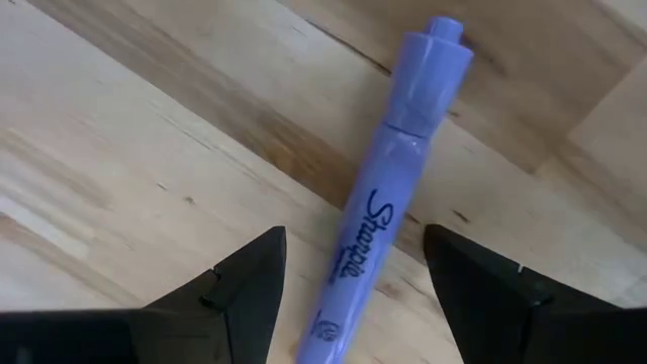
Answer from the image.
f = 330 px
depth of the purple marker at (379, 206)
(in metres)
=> Around 0.091 metres.
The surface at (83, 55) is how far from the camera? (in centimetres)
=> Around 10.6 centimetres.
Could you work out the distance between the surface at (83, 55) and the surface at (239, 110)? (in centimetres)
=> Around 5.5 centimetres.
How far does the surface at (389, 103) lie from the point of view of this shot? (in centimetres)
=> Around 8.6 centimetres.
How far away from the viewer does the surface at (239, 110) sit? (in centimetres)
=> Around 10.3 centimetres.
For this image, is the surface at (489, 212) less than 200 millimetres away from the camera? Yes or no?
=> Yes.
